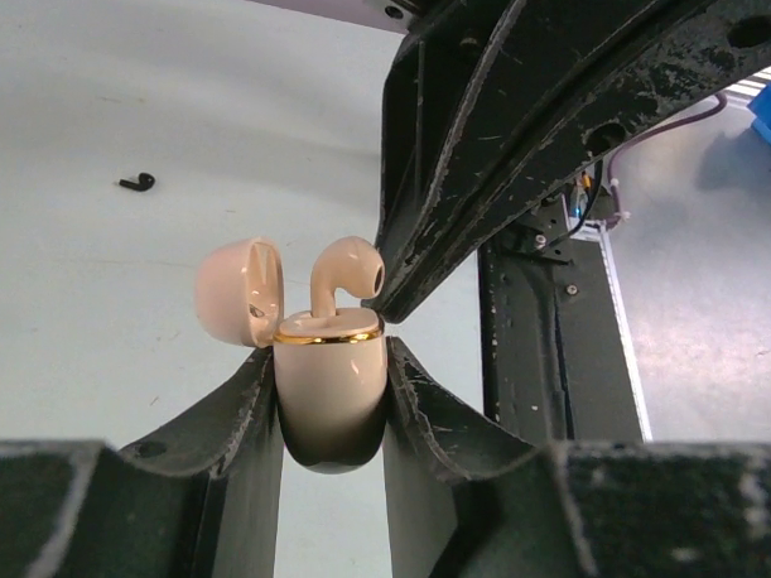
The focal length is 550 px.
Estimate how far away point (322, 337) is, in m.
0.100
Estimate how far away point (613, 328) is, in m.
0.482
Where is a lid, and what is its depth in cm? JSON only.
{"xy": [240, 273], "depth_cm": 10.2}
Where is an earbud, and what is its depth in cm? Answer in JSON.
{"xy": [348, 266], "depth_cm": 13.6}
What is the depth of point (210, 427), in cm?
8.2
